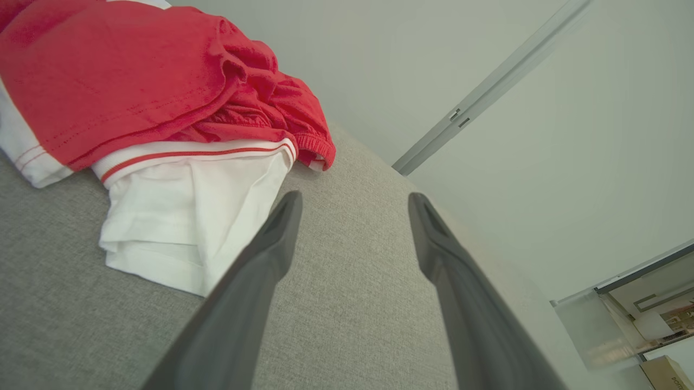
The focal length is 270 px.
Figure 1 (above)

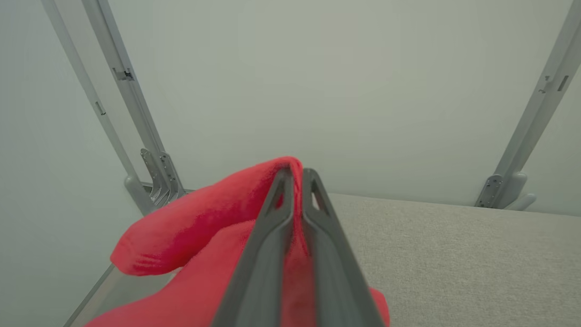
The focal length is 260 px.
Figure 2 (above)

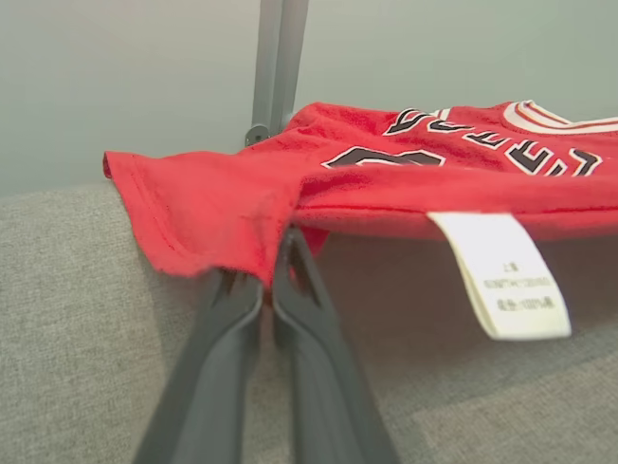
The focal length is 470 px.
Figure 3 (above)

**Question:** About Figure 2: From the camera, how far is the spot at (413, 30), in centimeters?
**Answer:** About 52.0 centimeters.

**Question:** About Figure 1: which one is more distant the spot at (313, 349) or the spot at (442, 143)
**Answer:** The spot at (442, 143).

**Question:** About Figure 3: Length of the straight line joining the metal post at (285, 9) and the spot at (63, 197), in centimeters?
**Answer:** About 42.5 centimeters.

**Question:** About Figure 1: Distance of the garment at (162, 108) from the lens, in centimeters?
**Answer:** About 18.1 centimeters.

